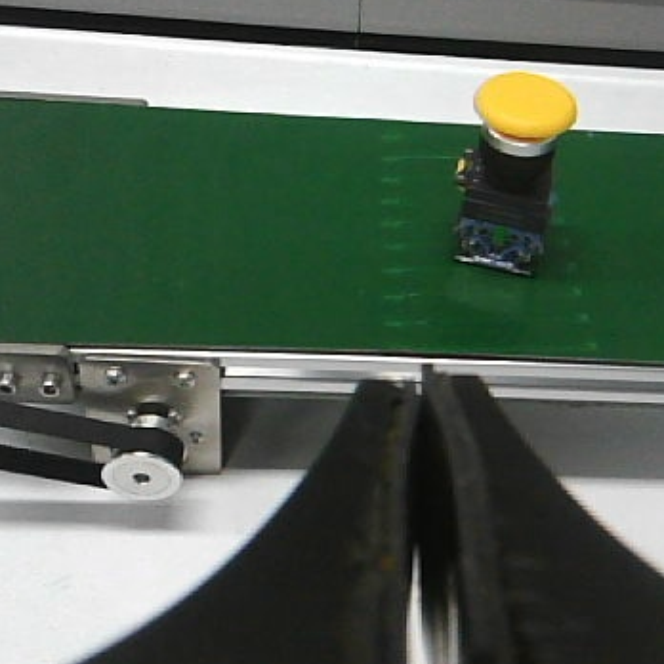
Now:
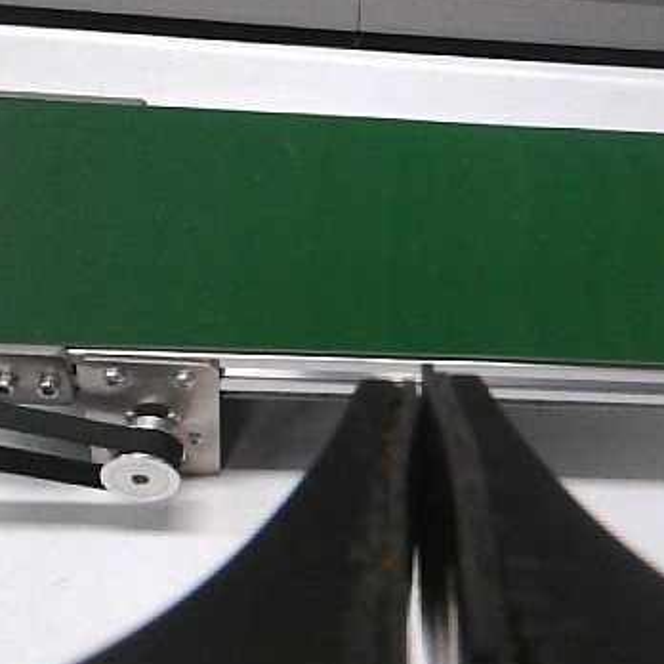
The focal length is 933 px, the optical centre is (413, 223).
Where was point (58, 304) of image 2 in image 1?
[59, 303]
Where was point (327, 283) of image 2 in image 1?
[327, 283]
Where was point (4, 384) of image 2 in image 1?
[6, 383]
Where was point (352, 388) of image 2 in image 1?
[352, 387]
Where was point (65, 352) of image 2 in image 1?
[67, 351]
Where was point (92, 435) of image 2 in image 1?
[94, 435]
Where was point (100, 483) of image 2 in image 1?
[101, 482]
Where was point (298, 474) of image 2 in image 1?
[299, 473]
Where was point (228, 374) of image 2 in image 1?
[229, 374]
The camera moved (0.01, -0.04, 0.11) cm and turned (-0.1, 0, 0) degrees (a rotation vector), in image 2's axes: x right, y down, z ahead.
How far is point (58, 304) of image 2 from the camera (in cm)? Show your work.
In image 1: (59, 303)
Lens distortion: small
Without the rotation = (59, 303) rotated by (0.1, 0, 0) degrees = (59, 301)
Parallax in y = 301 − 304 = -3 px, too small to triangulate
Estimated depth ≈ 34.9 cm
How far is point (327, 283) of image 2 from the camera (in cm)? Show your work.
In image 1: (327, 283)
Lens distortion: small
Without the rotation = (327, 283) rotated by (0.1, 0, 0) degrees = (327, 281)
Parallax in y = 281 − 283 = -2 px, too small to triangulate
Estimated depth ≈ 37.0 cm
